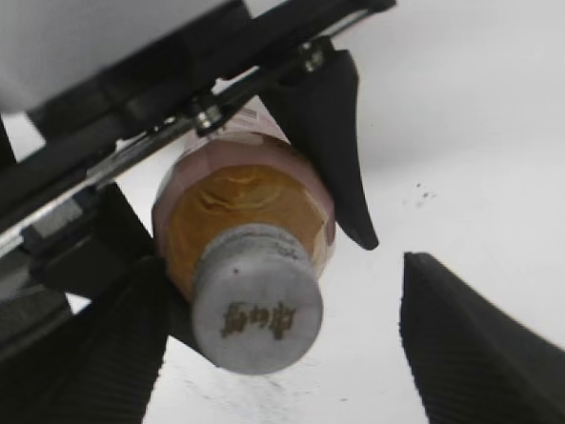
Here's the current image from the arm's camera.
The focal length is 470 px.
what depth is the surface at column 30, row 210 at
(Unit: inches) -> 5.0 inches
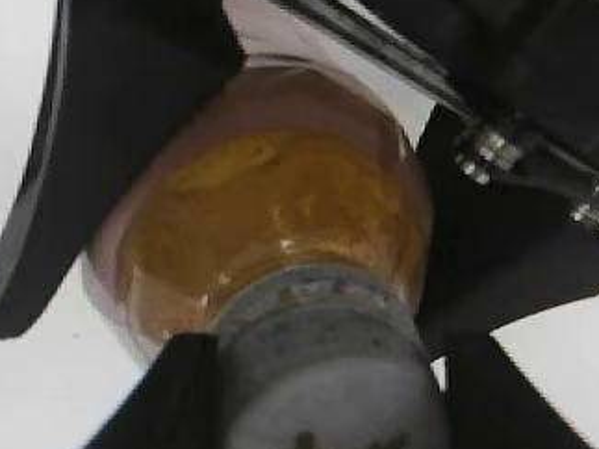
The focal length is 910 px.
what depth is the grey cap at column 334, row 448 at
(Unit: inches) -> 4.1 inches
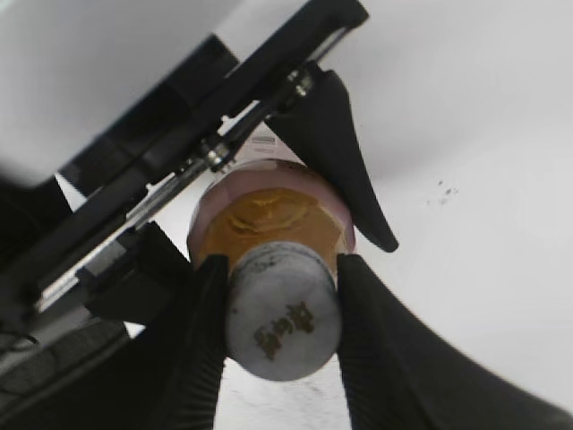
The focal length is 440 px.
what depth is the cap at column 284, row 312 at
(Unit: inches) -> 3.9 inches
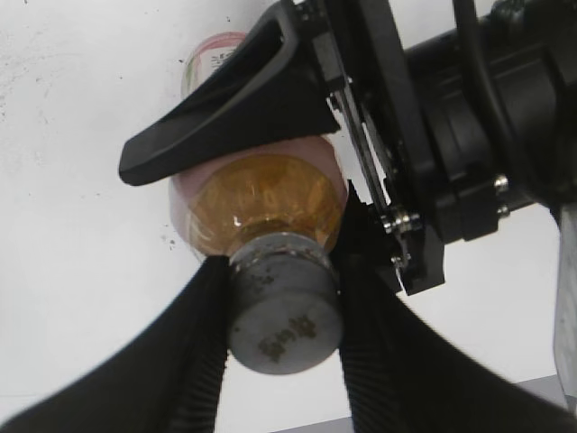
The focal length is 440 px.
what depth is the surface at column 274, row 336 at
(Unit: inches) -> 3.9 inches
